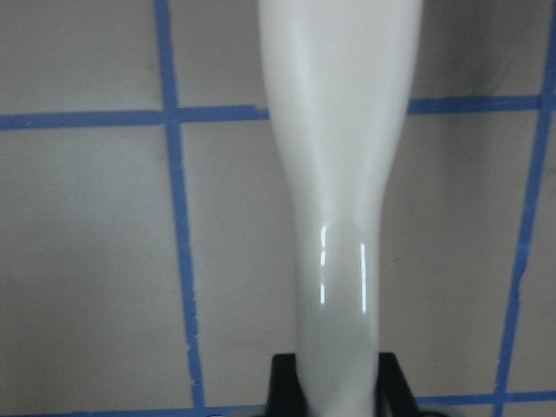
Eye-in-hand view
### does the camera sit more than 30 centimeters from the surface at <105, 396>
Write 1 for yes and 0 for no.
1

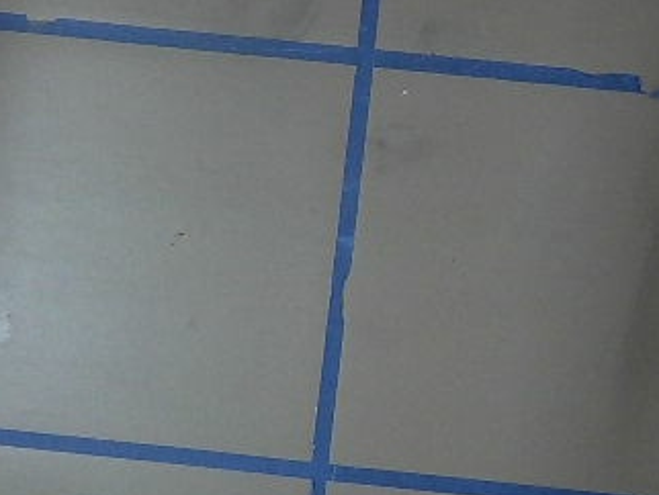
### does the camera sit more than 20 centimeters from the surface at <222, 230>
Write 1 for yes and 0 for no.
1

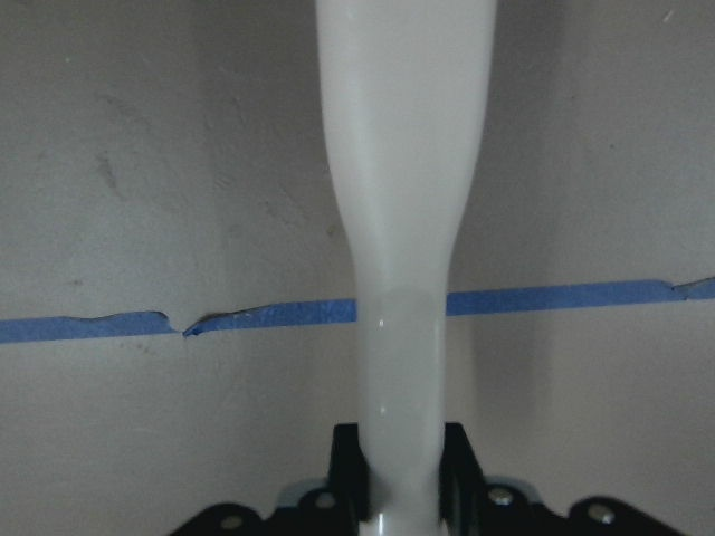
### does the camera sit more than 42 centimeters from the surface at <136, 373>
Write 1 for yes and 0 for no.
0

